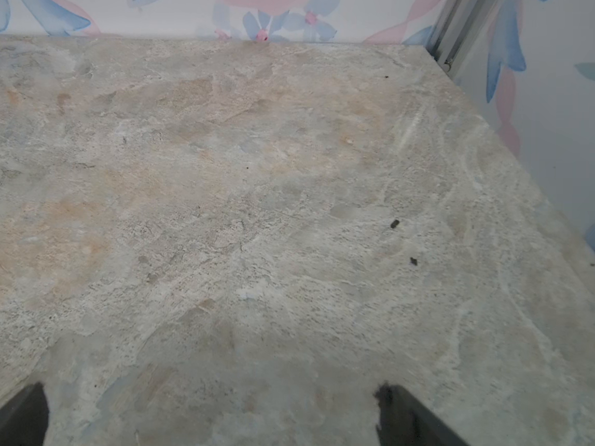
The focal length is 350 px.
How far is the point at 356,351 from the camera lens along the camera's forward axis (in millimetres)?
195

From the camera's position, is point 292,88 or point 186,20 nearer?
point 292,88

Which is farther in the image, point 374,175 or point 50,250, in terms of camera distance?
point 374,175

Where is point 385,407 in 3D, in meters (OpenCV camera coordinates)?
(0.022, 0.045, 0.101)

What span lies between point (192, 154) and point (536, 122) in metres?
0.32

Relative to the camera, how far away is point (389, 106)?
349 millimetres

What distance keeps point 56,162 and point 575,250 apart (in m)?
0.36

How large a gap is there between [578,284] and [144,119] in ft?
1.04

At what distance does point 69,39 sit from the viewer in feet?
1.06

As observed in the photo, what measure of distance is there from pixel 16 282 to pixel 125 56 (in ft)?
0.80

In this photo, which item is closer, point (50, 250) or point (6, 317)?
point (6, 317)

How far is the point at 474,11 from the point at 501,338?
0.35 meters

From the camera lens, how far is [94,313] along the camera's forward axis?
0.17 m

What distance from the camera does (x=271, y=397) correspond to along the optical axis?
0.17 m

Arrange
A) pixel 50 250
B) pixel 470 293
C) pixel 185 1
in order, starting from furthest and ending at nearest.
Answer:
pixel 185 1, pixel 470 293, pixel 50 250

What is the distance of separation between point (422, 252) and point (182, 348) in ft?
0.53

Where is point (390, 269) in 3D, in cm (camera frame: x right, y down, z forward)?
(5.3, 2.6, 23.3)

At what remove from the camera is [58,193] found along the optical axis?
0.20 meters

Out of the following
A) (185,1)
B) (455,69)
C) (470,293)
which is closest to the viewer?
(470,293)

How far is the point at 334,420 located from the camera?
0.17m

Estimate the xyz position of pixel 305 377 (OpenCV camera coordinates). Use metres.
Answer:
(0.002, 0.071, 0.180)

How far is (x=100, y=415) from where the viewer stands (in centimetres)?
14.4

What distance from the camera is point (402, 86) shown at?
378 mm
